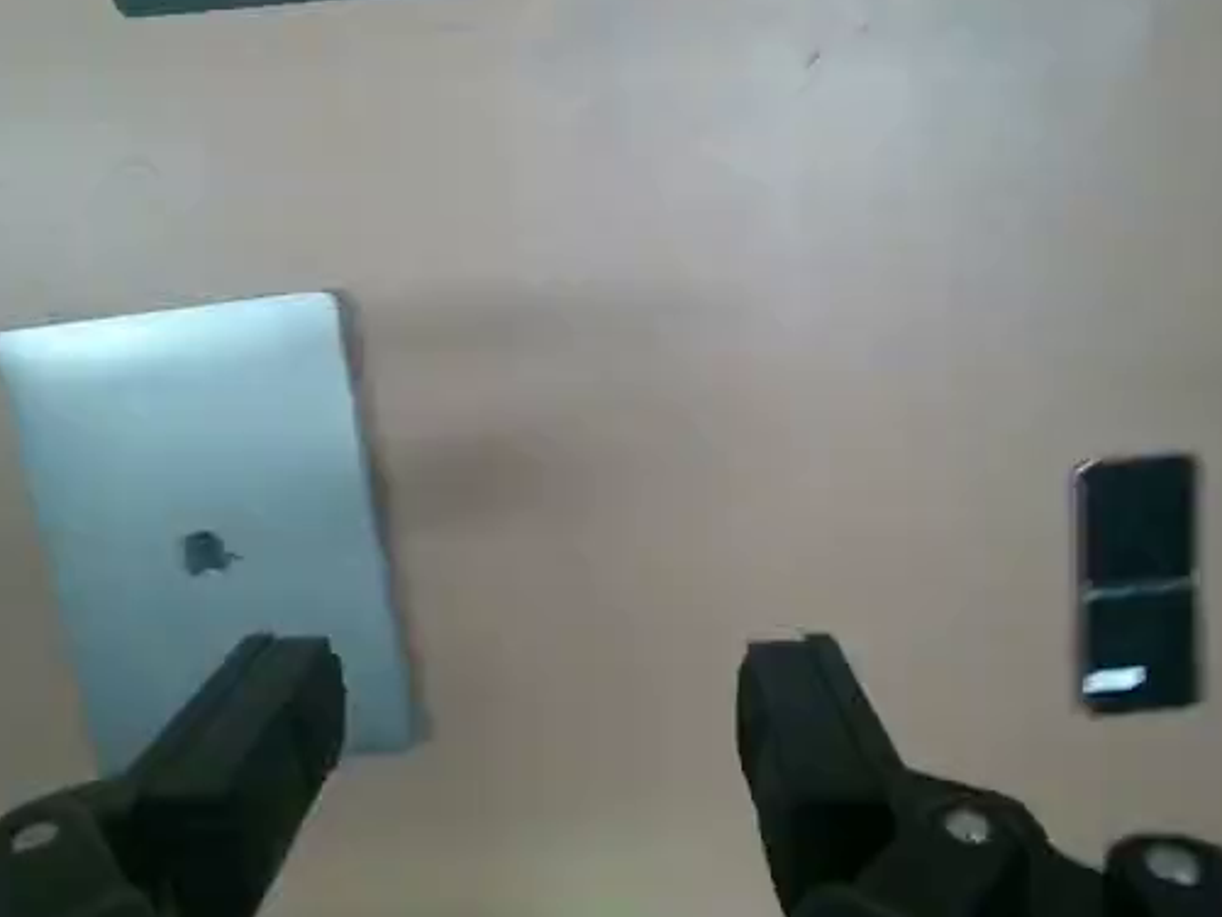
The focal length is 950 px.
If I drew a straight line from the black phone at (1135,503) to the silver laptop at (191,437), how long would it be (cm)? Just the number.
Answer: 58.5
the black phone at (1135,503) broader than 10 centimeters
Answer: No.
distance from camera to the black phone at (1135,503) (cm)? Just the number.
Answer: 58.2
